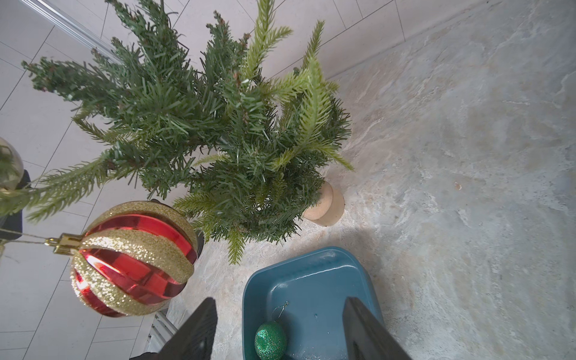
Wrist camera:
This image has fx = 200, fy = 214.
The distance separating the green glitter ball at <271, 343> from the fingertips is 321 millimetres.
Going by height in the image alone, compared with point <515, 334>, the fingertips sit higher.
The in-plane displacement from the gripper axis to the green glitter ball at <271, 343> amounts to 15 millimetres left and 288 millimetres down.
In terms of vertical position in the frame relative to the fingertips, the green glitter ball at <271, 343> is further down.
